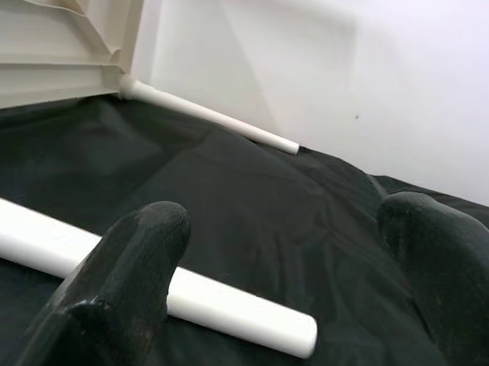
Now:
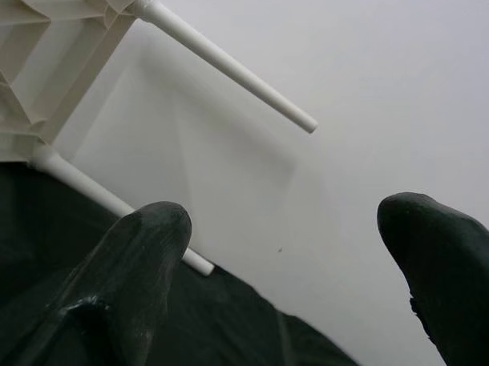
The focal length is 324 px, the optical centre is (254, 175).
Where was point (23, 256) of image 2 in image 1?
[152, 149]
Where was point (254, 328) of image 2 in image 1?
[351, 184]
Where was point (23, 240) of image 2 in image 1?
[146, 140]
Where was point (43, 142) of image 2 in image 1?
[124, 72]
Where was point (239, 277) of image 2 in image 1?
[324, 152]
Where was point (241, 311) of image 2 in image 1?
[335, 174]
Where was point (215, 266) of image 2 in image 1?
[299, 146]
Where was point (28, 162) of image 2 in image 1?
[119, 93]
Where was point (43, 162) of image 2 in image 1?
[130, 91]
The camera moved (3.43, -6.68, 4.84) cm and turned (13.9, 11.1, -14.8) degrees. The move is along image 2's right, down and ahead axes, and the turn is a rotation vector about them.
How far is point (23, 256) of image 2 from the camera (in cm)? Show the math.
Same point in image 1: (152, 149)
Lens distortion: small
With the camera's turn undone = (152, 149) rotated by (-13.9, -11.1, 14.8) degrees = (79, 192)
Disparity in y = 192 − 256 = -64 px
Pixels from centre = 192 − 175 = 17 px
Depth = (focal length × move down − pixels from centre × move ahead) / disparity = (324 × (-6.68) − 17 × 4.84) / (-64) = (-2164.32 − 82.28) / (-64) = -2246.6 / (-64) = 35.1 cm
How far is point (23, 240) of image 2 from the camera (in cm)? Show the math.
Same point in image 1: (146, 140)
Lens distortion: small
With the camera's turn undone = (146, 140) rotated by (-13.9, -11.1, 14.8) degrees = (76, 181)
Disparity in y = 181 − 240 = -59 px
Pixels from centre = 181 − 175 = 6 px
Depth = (focal length × move down − pixels from centre × move ahead) / disparity = (324 × (-6.68) − 6 × 4.84) / (-59) = (-2164.32 − 29.04) / (-59) = -2193.36 / (-59) = 37.2 cm
